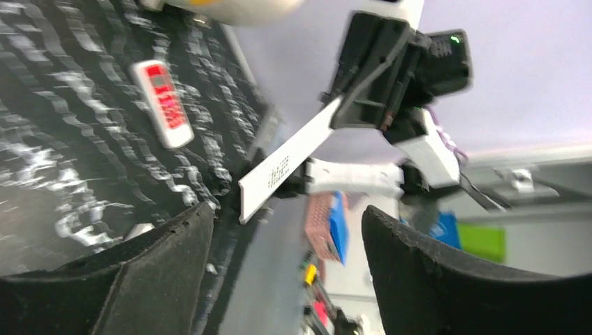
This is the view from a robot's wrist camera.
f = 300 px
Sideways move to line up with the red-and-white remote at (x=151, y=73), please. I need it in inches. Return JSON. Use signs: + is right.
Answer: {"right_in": -8.1}
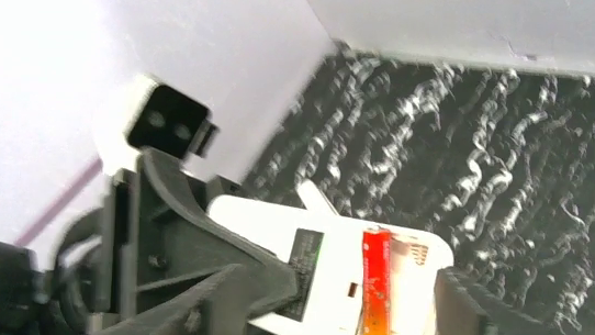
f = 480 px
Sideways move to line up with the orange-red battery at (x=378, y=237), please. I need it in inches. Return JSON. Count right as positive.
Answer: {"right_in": 0.5}
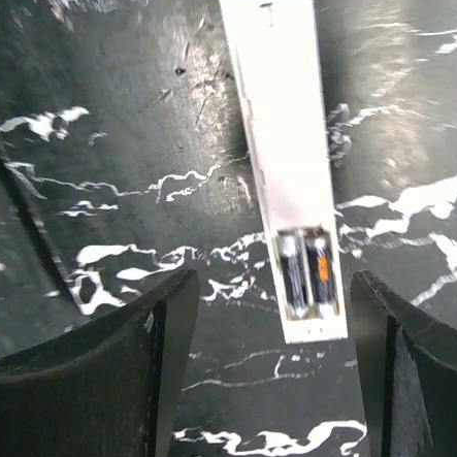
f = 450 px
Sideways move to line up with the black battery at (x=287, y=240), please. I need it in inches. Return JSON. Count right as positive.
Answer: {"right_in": 0.2}
